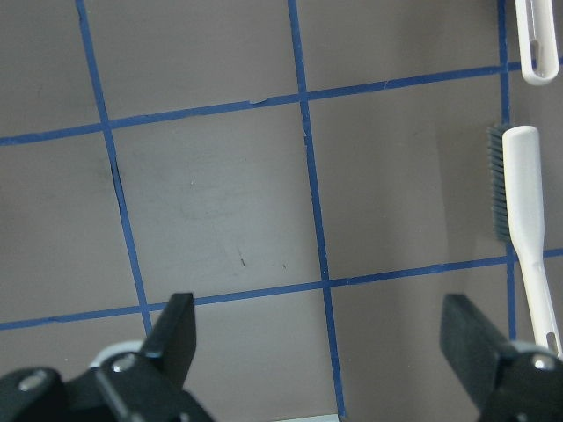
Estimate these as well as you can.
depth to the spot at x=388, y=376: 526 millimetres
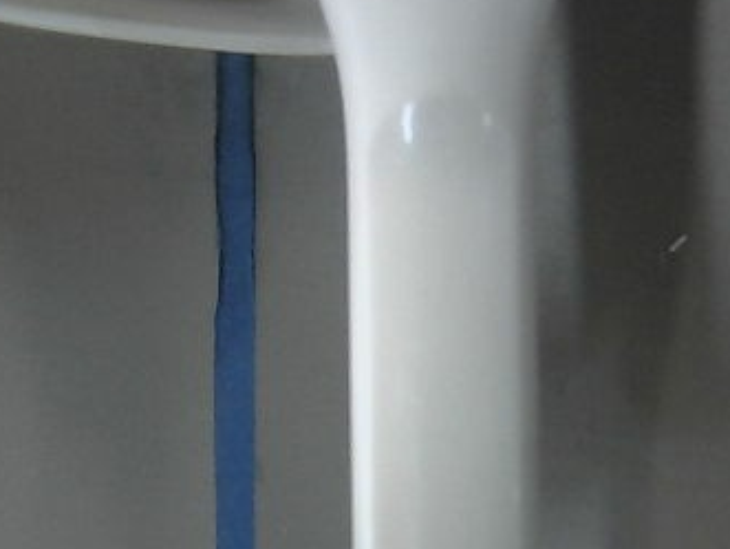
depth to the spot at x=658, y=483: 204 millimetres
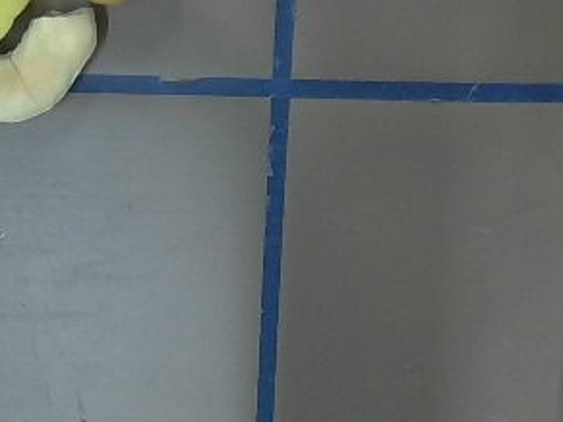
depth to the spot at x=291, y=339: 488 millimetres
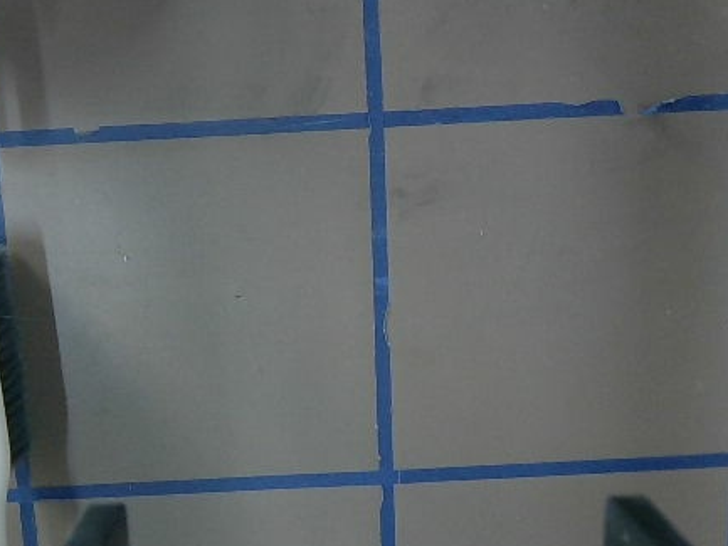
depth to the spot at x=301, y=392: 519 millimetres
